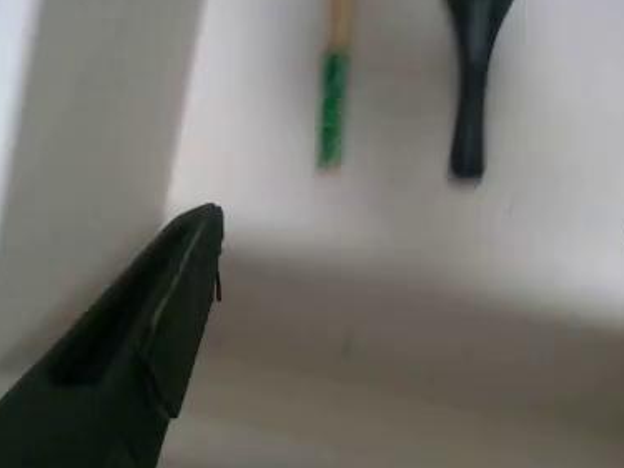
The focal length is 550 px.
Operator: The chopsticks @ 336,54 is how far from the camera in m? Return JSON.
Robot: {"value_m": 0.341}
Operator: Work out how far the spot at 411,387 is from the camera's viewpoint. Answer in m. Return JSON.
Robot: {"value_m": 0.332}
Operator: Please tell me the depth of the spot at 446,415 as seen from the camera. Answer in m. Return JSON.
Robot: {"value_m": 0.307}
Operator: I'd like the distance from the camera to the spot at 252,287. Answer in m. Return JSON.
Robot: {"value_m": 0.353}
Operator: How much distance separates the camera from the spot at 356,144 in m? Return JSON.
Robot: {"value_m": 0.341}
